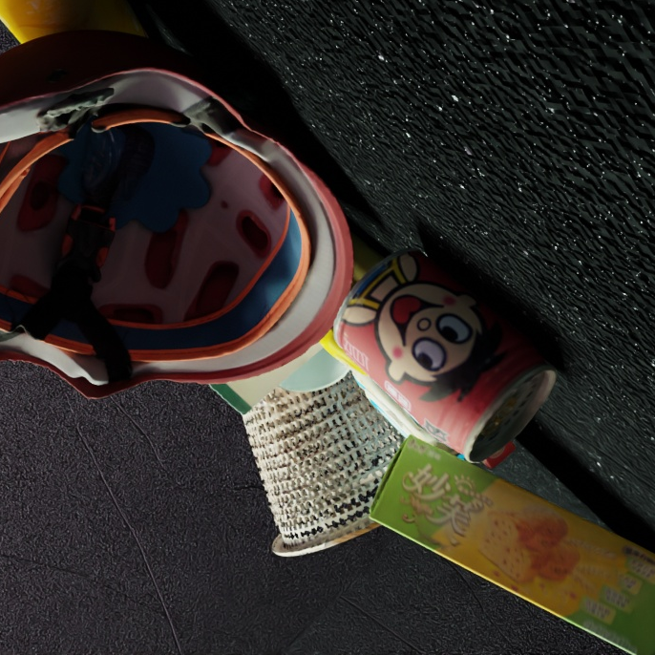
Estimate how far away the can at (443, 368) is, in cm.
43.1
